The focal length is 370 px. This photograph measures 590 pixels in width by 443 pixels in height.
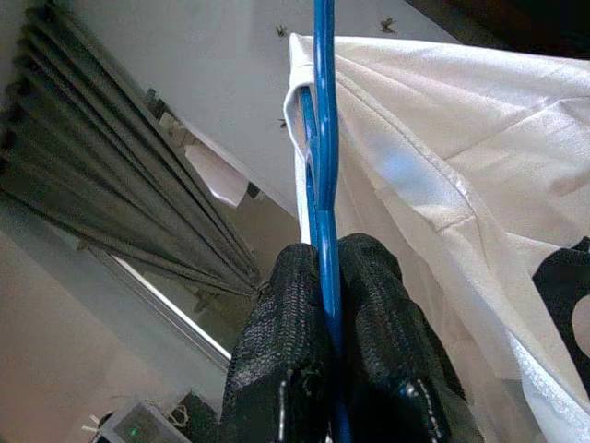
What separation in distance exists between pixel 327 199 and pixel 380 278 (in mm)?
21

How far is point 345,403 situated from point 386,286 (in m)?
0.022

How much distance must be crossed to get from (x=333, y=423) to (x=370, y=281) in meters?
0.026

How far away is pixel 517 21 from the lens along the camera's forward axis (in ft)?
2.947

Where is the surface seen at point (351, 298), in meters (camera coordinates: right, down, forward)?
(0.011, 0.016, 0.072)

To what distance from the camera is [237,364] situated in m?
0.062

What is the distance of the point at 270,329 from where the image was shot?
63 mm

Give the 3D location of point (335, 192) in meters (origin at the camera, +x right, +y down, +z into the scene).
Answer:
(0.009, -0.006, 0.082)

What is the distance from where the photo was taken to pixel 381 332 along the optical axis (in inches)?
2.41

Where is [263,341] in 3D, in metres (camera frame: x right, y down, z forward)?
(-0.005, 0.020, 0.061)

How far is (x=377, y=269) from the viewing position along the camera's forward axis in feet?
0.245

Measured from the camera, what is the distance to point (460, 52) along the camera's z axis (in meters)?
0.218

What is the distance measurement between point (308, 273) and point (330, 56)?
0.047m

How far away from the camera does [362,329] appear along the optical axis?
64mm

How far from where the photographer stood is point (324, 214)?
0.267ft

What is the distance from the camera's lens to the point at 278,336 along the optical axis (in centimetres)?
6.1
